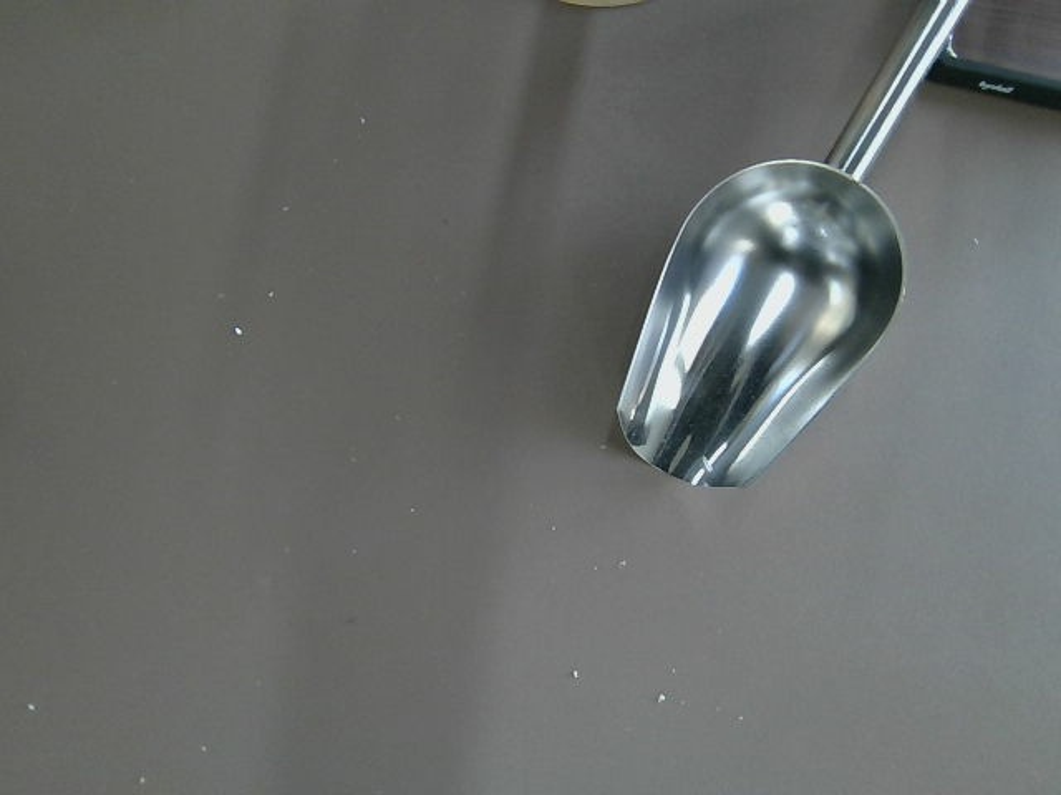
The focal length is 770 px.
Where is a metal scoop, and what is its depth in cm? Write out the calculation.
Position in the image: (780, 290)
Endpoints: (719, 187), (903, 278)
Span in the image = √((903 - 719)² + (278 - 187)²) = 205 px
True span ≈ 8.8 cm
Depth = focal length · true span / span in the image = 770 · 8.8 / 205 = 33.1 cm
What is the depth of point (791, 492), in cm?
36.2
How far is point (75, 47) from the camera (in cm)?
38.2
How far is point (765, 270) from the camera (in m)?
0.343
